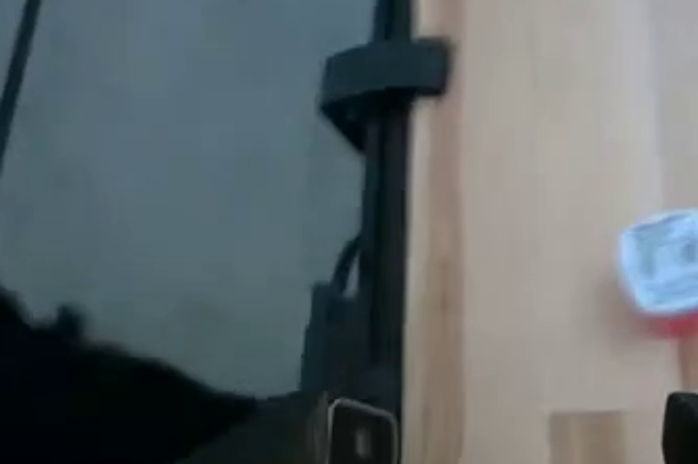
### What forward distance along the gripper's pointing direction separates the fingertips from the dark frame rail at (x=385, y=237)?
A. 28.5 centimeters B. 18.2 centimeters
B.

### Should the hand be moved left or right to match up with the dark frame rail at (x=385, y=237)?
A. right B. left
B.

